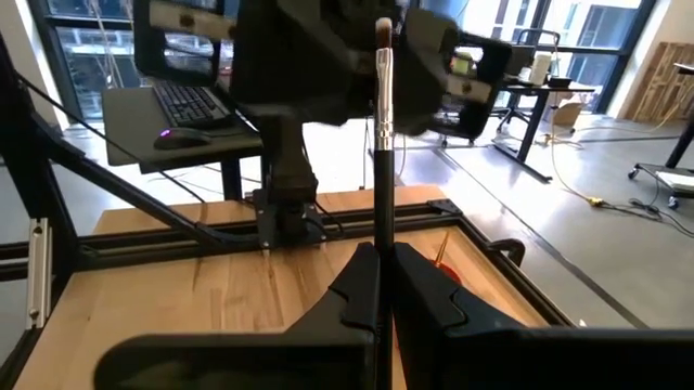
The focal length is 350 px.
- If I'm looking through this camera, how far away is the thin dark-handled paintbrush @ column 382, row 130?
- 0.107 m
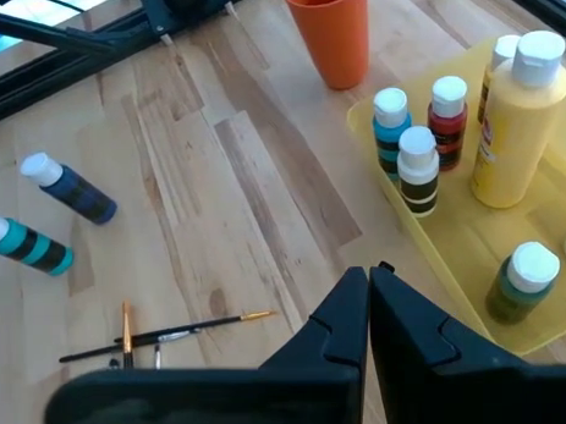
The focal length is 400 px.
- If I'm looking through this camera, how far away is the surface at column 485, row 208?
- 0.349 m
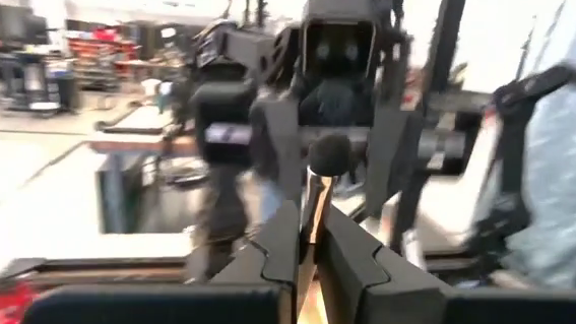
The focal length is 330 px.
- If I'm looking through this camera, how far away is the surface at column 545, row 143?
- 1.929 m
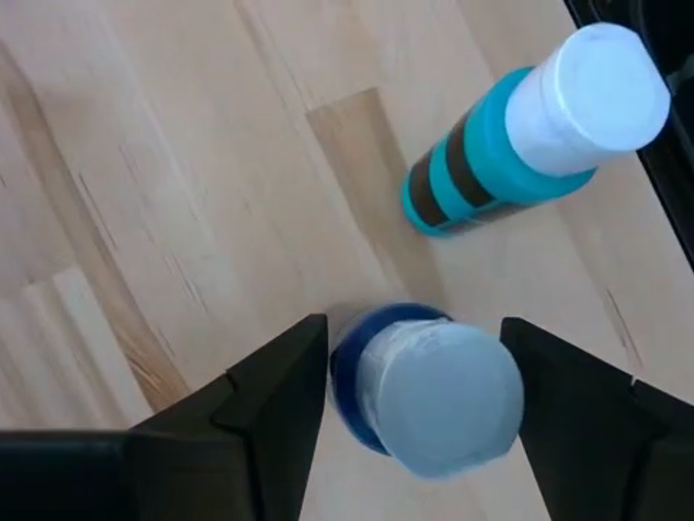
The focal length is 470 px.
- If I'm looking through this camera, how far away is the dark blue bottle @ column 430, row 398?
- 0.082 m
